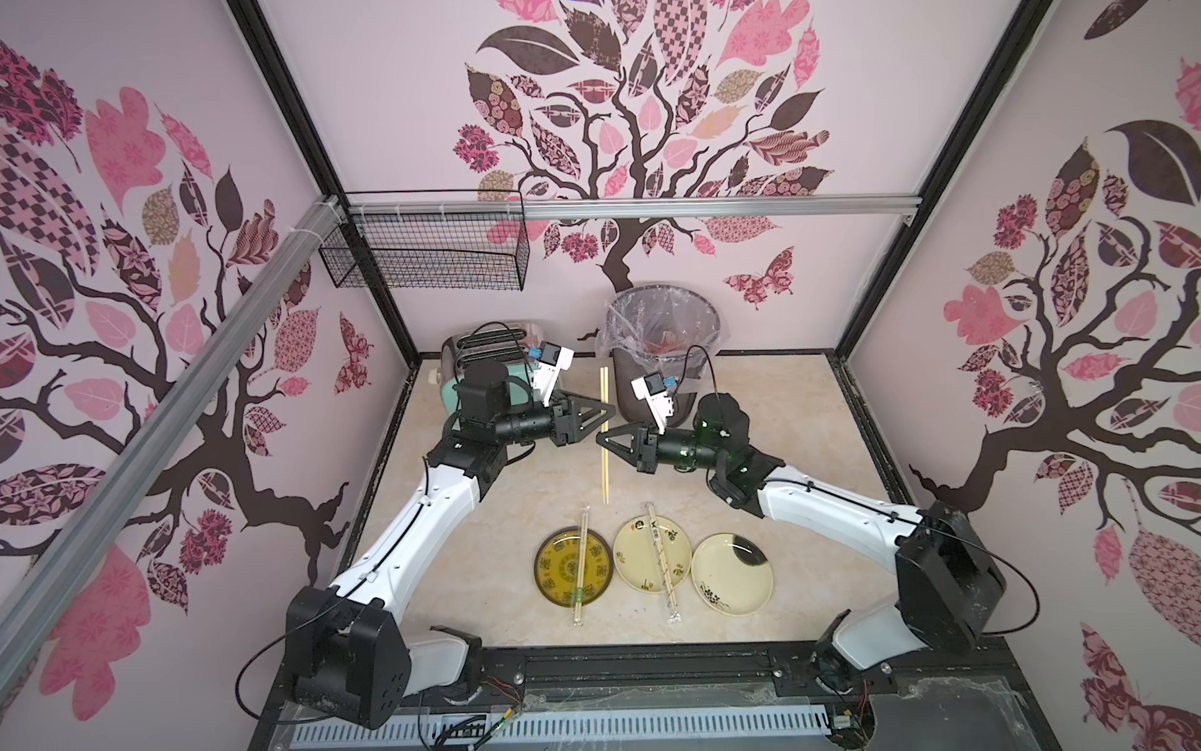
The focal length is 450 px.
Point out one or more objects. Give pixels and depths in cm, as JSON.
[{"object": "wrapped chopsticks on middle plate", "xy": [667, 572], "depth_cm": 84.5}, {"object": "wrapped chopsticks on green plate", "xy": [585, 514], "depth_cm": 91.7}, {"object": "dark green yellow plate", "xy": [555, 562], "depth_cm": 87.5}, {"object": "black base rail", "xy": [503, 673], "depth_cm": 75.1}]
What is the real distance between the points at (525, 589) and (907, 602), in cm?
62.5
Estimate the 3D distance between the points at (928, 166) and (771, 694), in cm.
103.0
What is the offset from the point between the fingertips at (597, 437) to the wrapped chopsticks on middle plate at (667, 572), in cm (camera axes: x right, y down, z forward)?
12.8, 26.4, 12.1
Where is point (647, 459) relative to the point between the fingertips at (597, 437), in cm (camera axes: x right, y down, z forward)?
7.5, 2.7, -6.1
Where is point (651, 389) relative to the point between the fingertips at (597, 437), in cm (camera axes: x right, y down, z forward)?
8.3, -7.5, -4.7
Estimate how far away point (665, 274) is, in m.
1.112
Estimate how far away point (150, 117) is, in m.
0.558
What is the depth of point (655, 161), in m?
0.898
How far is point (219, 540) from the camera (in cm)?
65.6
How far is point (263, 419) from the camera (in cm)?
74.2
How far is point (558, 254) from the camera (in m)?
1.050
